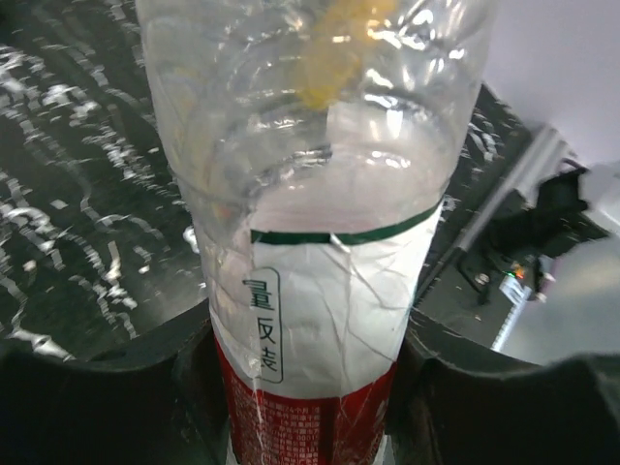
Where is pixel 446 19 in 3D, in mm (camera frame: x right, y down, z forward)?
(24, -39, 68)

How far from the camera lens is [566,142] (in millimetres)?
720

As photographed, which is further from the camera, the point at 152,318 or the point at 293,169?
the point at 152,318

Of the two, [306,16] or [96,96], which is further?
[96,96]

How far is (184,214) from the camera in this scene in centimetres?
38.6

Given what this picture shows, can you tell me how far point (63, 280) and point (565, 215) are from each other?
52.1cm

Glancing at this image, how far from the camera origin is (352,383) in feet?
0.273

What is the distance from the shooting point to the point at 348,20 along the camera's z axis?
6.5 cm

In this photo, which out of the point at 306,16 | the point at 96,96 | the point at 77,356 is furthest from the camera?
the point at 96,96

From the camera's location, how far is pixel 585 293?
614 millimetres

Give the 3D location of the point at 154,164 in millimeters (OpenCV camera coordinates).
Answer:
(-162, -74, 388)

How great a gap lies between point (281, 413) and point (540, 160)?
2.427 ft

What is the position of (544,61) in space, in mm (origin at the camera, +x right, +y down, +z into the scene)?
(409, -306, 654)

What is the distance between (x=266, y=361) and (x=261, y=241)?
27 millimetres

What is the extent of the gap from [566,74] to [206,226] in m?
0.786

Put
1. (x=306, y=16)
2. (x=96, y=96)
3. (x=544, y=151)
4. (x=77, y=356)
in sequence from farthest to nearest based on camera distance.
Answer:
(x=544, y=151)
(x=96, y=96)
(x=77, y=356)
(x=306, y=16)

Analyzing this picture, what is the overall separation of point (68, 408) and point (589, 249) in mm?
797

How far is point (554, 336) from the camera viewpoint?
55.6 cm

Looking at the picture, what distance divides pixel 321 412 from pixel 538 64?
784 mm

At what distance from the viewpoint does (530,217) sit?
490 mm

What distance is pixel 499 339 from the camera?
20.00 inches

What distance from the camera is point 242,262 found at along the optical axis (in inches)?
2.92

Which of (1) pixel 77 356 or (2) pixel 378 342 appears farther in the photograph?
(1) pixel 77 356
